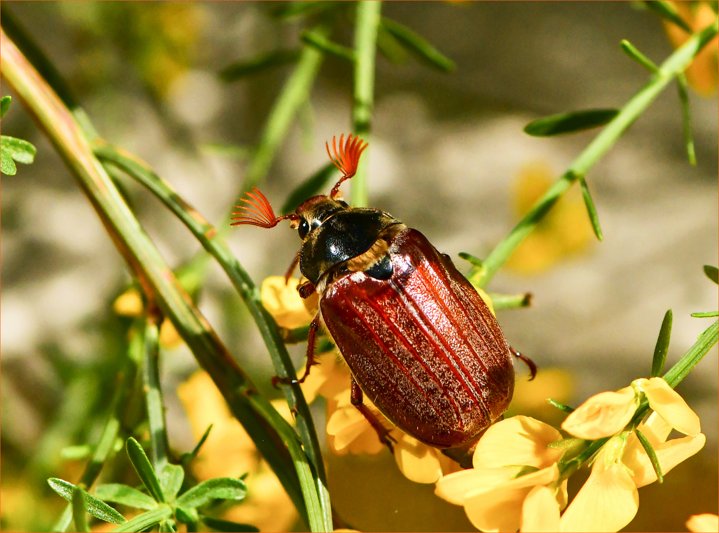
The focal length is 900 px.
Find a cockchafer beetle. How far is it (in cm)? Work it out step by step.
Position in the image: (396, 317)
Opposite edges: (255, 190), (483, 432)
Size in the image = sqrt((483 - 255)^2 + (432 - 190)^2) = 332 px
Real size ≈ 3.0 cm
Depth = focal length * real size / size in the image = 900 * 3.0 / 332 = 8.1 cm
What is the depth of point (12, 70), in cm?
7.2
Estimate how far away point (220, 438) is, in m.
0.100
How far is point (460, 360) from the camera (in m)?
0.078
